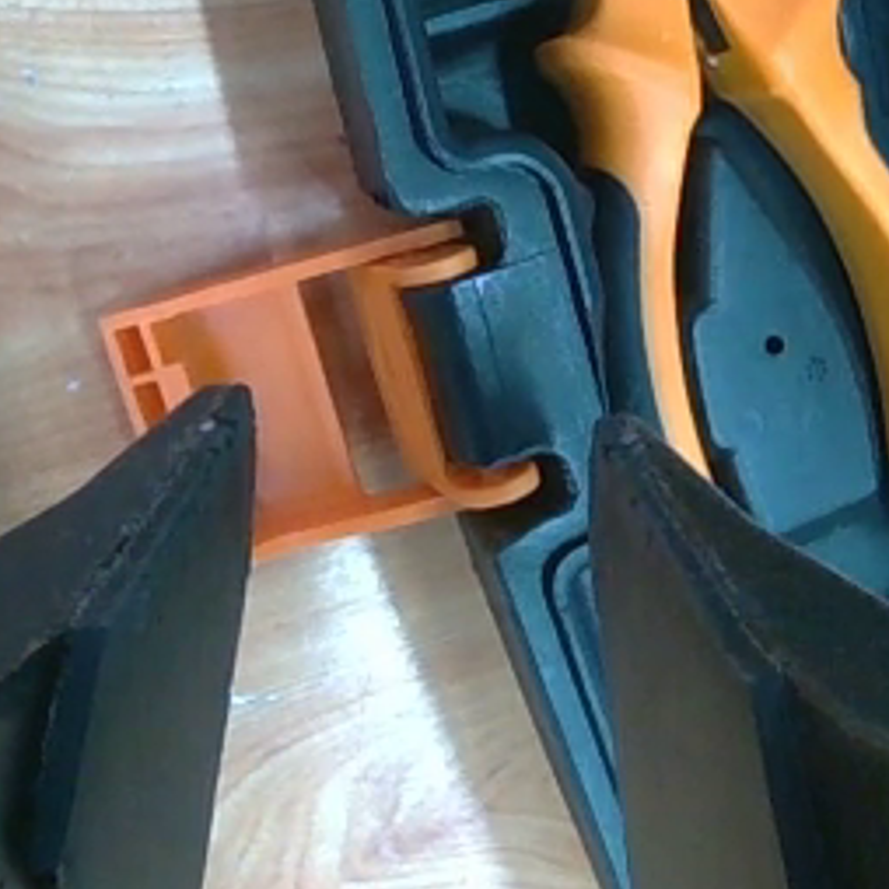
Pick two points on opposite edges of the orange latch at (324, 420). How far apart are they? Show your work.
Real size ≈ 3.5 cm
Edge pixels: (284, 263), (354, 534)
Apparent size = √((354 − 284)² + (534 − 263)²) = 280 px
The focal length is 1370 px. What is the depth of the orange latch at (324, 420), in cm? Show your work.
Depth = focal length × real size ÷ apparent size = 1370 × 3.5 ÷ 280 = 17.1 cm
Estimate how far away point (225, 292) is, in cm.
17.1
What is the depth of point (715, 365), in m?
0.183
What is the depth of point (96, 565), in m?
0.094
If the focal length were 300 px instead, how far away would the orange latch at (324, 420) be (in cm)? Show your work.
Depth = focal length × real size ÷ apparent size = 300 × 3.5 ÷ 280 = 3.8 cm
